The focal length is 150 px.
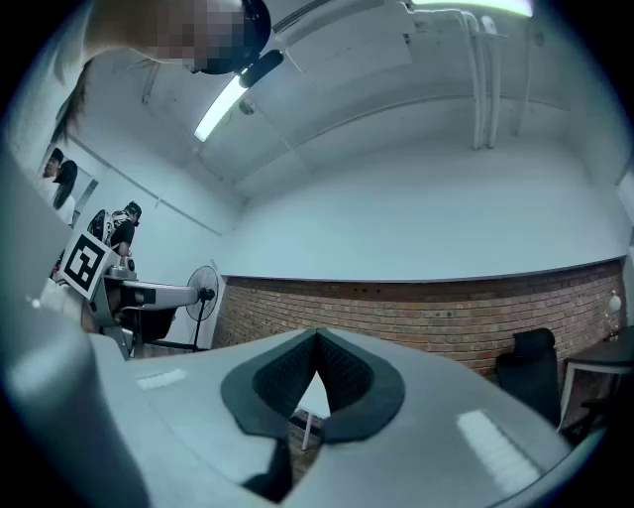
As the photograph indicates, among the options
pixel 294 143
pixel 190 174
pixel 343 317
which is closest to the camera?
pixel 343 317

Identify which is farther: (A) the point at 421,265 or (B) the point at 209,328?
(B) the point at 209,328

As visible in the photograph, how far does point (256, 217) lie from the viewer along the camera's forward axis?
258.5 cm

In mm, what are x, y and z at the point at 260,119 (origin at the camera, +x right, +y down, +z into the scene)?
(-776, -1847, 1599)

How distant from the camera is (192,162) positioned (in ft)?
6.785

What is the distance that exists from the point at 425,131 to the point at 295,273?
235.9 centimetres

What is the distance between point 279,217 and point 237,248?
1.039 meters

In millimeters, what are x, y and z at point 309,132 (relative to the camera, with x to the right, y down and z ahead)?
(-90, -1664, 1747)

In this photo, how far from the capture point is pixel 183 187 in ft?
6.446

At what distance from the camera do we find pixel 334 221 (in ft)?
5.154

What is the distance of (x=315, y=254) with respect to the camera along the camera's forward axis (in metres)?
1.520

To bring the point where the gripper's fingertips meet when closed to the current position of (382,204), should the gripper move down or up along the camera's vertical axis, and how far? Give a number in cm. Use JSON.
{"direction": "up", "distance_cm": 51.7}

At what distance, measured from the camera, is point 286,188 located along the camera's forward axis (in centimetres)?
245.6

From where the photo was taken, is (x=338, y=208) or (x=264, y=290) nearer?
(x=338, y=208)

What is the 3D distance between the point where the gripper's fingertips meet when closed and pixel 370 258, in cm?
118.7

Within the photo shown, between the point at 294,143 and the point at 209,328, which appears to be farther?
the point at 209,328

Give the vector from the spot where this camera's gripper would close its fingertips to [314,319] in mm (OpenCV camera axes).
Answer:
(-8, 594, 1263)

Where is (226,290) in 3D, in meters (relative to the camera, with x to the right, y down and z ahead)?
(-1.614, 0.674, 2.422)

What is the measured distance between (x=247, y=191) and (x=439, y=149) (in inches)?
133.92

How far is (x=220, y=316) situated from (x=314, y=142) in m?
3.121

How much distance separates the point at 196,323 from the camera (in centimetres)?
185.5

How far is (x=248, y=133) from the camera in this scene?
180.2 cm

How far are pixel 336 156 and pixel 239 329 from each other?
9.404 ft

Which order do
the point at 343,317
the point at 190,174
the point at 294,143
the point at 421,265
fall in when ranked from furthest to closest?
the point at 190,174
the point at 294,143
the point at 343,317
the point at 421,265

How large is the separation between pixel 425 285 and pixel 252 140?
9.447 ft

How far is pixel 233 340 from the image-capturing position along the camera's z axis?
180.8cm

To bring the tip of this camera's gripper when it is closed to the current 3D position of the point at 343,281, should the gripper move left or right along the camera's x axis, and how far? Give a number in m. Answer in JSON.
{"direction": "right", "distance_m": 0.244}
